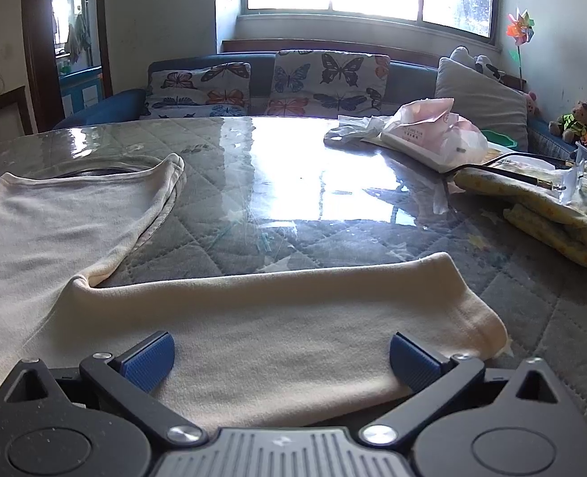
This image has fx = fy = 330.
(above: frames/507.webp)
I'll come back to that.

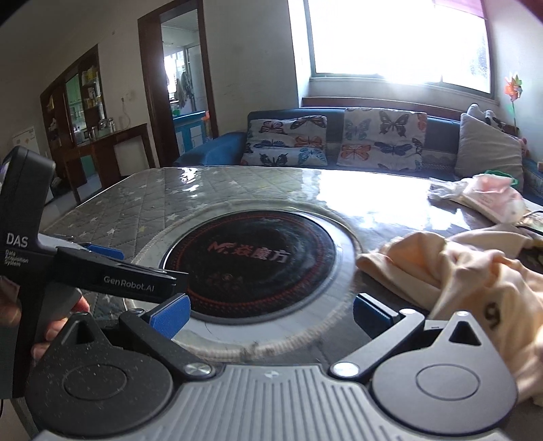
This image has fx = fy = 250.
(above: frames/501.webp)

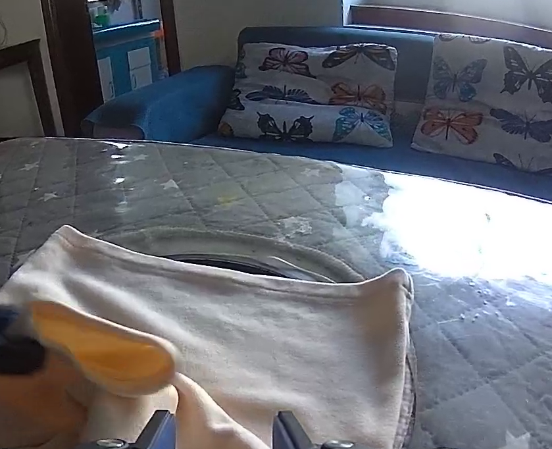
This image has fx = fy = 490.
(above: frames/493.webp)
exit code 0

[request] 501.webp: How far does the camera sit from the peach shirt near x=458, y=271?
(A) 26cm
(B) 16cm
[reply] B
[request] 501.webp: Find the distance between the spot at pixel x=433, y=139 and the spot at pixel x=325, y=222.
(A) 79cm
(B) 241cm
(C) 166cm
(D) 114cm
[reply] C
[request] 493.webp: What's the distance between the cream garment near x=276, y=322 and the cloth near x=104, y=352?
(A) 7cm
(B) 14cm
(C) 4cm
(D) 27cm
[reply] B
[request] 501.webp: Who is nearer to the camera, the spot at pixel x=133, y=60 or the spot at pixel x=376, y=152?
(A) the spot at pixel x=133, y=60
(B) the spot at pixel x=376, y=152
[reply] B
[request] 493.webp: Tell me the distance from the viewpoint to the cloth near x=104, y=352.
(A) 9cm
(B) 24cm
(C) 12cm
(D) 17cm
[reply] D
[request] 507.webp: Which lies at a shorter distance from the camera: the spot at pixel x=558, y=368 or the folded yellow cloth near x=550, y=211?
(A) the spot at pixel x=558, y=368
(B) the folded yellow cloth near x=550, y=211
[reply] A
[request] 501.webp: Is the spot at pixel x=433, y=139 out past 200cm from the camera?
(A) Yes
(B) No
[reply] B
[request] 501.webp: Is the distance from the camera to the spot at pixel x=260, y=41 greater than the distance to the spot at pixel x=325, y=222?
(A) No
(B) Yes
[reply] B
